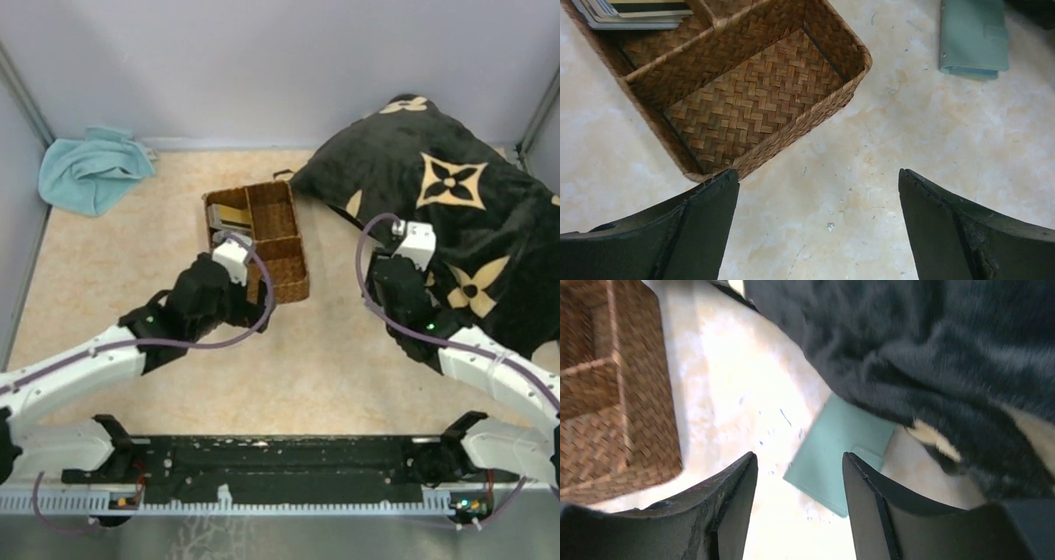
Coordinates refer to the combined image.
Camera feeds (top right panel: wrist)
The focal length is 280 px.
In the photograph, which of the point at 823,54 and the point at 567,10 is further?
the point at 823,54

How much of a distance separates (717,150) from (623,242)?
0.236 m

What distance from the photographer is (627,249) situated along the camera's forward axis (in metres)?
0.064

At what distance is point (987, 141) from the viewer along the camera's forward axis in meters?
0.326

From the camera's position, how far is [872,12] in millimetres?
350

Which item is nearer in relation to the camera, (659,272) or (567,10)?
(659,272)

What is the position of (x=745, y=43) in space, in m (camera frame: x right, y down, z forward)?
(-0.063, -0.099, 0.285)

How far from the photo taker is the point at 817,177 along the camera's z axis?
298mm

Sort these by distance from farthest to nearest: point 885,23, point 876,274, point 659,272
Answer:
point 885,23 > point 876,274 > point 659,272

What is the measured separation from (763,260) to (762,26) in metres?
0.235

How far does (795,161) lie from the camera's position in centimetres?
30.0

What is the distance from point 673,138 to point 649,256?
211mm

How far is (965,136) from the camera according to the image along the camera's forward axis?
0.324 metres

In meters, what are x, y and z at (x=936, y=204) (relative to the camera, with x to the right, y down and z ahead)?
(0.047, 0.024, 0.099)

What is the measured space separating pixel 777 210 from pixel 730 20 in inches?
7.35

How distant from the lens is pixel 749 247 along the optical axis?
27.7cm

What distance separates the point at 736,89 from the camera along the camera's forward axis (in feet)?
1.016
